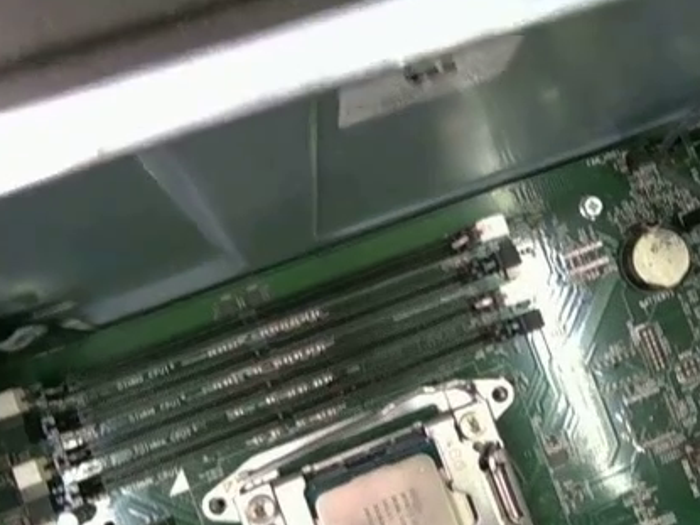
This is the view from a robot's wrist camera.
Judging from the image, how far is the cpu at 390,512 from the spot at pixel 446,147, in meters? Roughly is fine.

It's about 0.11 m.

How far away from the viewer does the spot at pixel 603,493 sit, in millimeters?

It's 208 mm away.

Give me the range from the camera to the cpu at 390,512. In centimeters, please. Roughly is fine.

20 cm or so.

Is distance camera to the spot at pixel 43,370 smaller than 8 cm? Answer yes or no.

no

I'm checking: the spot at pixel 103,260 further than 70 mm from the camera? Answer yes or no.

yes

